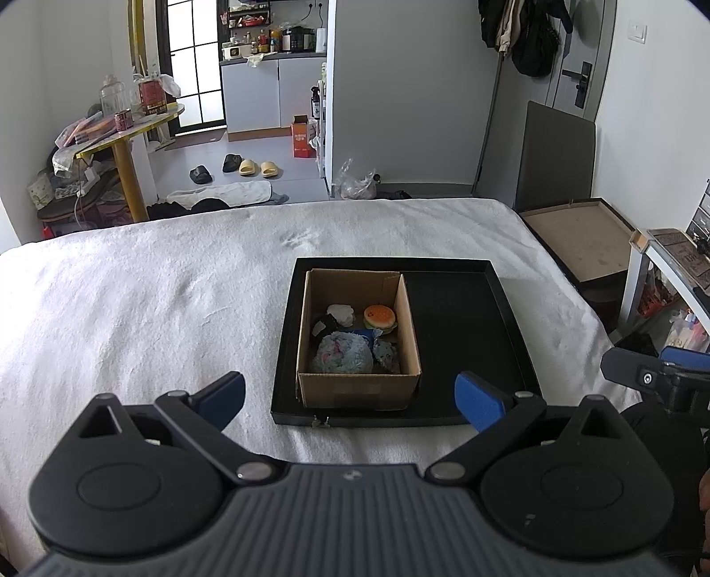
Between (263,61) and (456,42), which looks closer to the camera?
(456,42)

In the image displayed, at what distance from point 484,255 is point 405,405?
43.5 centimetres

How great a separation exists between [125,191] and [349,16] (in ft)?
3.957

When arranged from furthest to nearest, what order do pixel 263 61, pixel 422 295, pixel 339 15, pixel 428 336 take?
pixel 263 61, pixel 339 15, pixel 422 295, pixel 428 336

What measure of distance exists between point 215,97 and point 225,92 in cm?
47.3

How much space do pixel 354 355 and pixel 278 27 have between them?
2.892 metres

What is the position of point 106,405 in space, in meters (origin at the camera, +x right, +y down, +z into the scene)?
(-0.071, 0.031, 0.071)

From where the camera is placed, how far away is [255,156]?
2124 millimetres

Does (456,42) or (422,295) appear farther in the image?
(456,42)

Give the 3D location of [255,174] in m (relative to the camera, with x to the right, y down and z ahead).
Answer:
(-0.598, -0.757, 1.893)

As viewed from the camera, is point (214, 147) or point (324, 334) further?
point (214, 147)

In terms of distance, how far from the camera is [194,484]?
52mm

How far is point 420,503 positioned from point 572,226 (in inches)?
39.40

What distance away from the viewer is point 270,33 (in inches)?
79.59

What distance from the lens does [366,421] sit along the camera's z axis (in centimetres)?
38.8

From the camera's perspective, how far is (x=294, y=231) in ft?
2.417

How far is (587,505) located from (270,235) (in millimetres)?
742

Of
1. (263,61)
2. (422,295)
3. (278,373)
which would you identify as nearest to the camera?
(278,373)

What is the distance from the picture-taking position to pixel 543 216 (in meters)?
0.828

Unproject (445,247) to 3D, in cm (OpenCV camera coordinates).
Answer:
(20.9, -10.9, 71.1)

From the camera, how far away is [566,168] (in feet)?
2.823

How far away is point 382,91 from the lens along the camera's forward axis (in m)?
1.368

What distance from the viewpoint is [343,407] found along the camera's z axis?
1.304 feet
